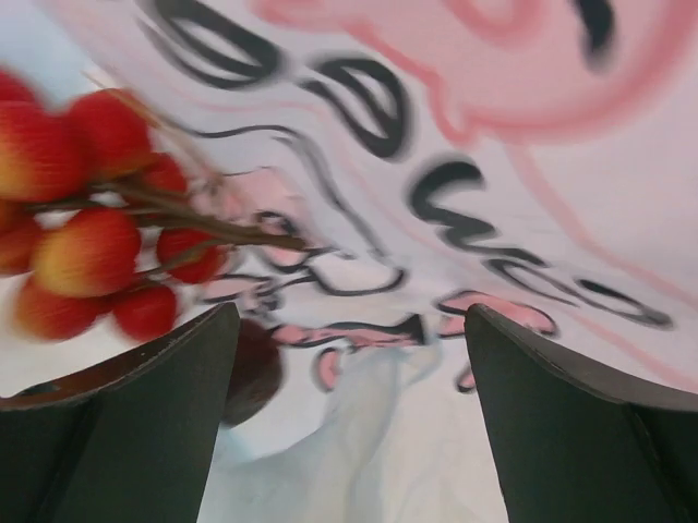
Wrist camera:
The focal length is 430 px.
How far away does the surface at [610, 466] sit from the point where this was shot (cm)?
~8.6 cm.
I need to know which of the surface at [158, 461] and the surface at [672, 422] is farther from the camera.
The surface at [158, 461].
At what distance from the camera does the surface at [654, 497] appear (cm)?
~7.3 cm.
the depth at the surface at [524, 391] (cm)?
~13.2 cm.
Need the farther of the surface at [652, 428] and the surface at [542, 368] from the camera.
The surface at [542, 368].
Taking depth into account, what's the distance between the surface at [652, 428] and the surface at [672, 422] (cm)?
~0.5 cm.
